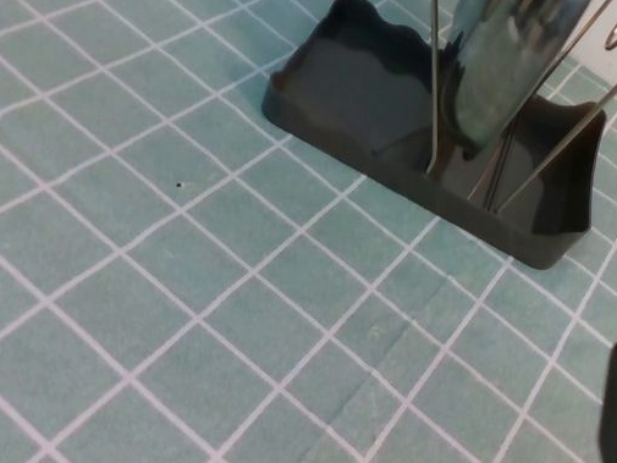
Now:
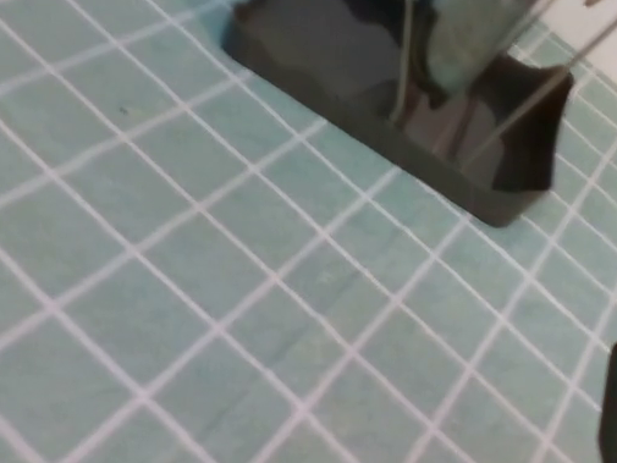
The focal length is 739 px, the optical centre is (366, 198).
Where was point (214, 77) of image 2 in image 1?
[259, 145]
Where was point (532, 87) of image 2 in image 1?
[564, 127]
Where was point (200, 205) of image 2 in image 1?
[255, 270]
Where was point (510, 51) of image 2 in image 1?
[539, 92]
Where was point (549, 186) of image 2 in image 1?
[588, 225]
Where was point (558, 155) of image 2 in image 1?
[597, 191]
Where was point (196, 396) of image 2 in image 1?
[262, 456]
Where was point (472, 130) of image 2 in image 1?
[508, 172]
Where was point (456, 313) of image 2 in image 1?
[505, 357]
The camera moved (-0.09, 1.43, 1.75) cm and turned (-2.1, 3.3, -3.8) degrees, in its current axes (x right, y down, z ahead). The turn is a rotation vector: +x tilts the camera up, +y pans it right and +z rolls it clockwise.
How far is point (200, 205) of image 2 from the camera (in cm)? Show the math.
Same point in image 1: (255, 270)
Lens distortion: small
Corrected for the turn = (255, 270) rotated by (2.1, -3.3, 3.8) degrees = (208, 234)
Disparity in y = 234 - 205 = 29 px
Pixels from centre = 234 - 198 = 36 px
Depth = (focal length * move down - pixels from centre * move ahead) / disparity = (739 * 1.43 - 36 * 1.75) / 29 = (1056.77 - 63) / 29 = 993.77 / 29 = 34.3 cm
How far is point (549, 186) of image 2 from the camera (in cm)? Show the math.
Same point in image 1: (588, 225)
Lens distortion: small
Corrected for the turn = (588, 225) rotated by (2.1, -3.3, 3.8) degrees = (541, 211)
Disparity in y = 211 - 186 = 25 px
Pixels from centre = 211 - 198 = 13 px
Depth = (focal length * move down - pixels from centre * move ahead) / disparity = (739 * 1.43 - 13 * 1.75) / 25 = (1056.77 - 22.75) / 25 = 1034.02 / 25 = 41.4 cm
